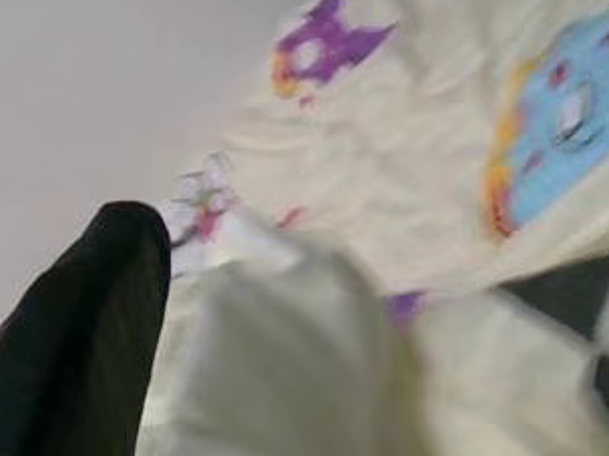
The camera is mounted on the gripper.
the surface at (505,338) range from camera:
8.8 inches
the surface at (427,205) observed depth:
18.3 inches
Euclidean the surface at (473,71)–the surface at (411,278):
6.1 inches
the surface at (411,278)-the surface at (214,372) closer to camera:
the surface at (214,372)
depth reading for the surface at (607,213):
12.5 inches
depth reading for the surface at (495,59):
19.4 inches
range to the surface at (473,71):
19.9 inches
